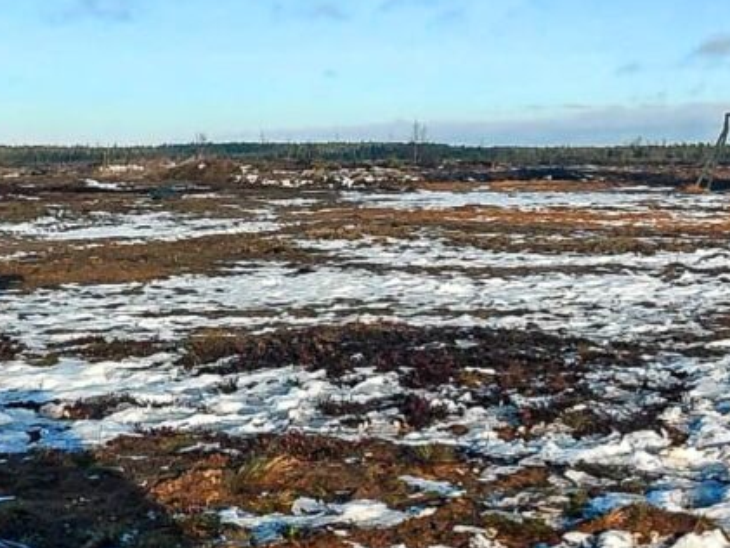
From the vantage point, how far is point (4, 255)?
13.5 m

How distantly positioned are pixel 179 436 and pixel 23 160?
177 feet

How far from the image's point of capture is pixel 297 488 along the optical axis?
4536mm

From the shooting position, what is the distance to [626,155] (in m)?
53.5

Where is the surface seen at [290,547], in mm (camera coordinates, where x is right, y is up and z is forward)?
(-241, -859, 3877)

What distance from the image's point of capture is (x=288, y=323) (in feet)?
27.9

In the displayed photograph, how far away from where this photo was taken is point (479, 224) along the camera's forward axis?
57.3ft

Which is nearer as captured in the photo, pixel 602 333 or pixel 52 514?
pixel 52 514

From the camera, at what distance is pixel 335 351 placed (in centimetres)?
721

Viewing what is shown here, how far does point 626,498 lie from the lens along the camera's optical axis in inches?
175

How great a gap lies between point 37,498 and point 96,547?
706 millimetres

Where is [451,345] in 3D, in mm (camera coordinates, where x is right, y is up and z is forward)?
(524, -434, 7486)

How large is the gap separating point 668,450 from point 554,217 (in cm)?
1354

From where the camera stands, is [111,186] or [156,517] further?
[111,186]

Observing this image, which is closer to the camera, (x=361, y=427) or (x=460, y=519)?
(x=460, y=519)

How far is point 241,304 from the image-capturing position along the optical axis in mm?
9542

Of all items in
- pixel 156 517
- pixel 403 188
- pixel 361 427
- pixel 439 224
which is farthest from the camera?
pixel 403 188

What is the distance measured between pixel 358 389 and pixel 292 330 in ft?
6.16

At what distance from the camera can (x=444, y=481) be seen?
4692mm

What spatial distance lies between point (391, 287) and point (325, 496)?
636cm

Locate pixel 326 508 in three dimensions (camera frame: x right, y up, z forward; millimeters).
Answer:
(-140, -822, 4313)

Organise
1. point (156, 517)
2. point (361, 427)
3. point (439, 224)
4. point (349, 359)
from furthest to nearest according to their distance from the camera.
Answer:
1. point (439, 224)
2. point (349, 359)
3. point (361, 427)
4. point (156, 517)

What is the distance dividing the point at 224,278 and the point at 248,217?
27.9 ft
